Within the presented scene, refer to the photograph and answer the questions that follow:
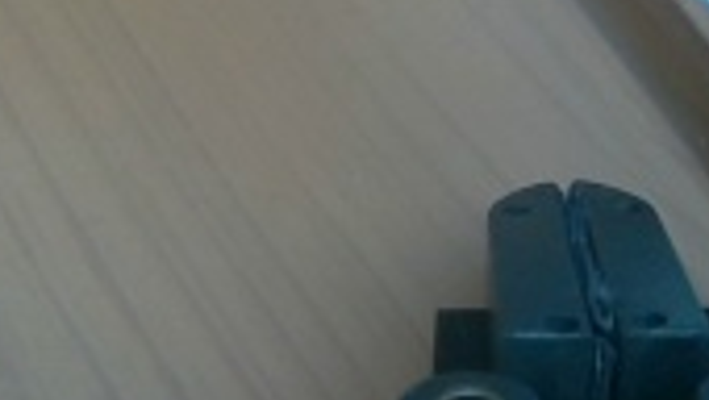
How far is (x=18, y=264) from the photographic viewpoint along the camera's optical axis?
11.8cm

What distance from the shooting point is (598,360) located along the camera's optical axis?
0.073 meters

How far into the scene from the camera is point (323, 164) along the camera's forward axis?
0.393 feet

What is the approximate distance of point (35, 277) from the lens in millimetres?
117

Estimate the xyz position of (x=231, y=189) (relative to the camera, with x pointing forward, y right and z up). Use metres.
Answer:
(0.119, -0.015, 0.001)

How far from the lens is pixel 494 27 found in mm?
124

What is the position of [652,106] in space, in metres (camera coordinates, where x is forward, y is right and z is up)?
(0.119, 0.041, 0.013)

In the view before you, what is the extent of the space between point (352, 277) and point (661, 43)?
0.167 ft

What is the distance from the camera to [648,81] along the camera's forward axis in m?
0.119

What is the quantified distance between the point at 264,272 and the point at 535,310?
48 mm

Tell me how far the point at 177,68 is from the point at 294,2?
0.059 ft

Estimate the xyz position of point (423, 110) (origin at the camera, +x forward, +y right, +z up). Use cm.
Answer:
(12.1, 1.0, 1.2)

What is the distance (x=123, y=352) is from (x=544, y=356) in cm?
6.0

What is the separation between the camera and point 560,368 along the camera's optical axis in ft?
0.240

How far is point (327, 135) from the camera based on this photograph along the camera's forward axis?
12.1cm

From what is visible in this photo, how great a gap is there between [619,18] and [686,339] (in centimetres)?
6.1

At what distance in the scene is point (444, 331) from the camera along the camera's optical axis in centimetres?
8.5
